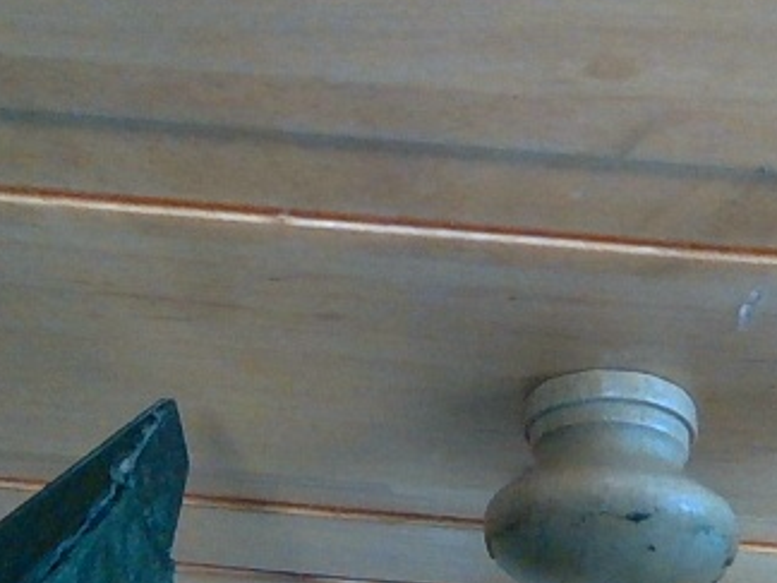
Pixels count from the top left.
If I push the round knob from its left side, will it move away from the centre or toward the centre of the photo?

Away from the centre

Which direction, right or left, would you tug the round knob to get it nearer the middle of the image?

Left

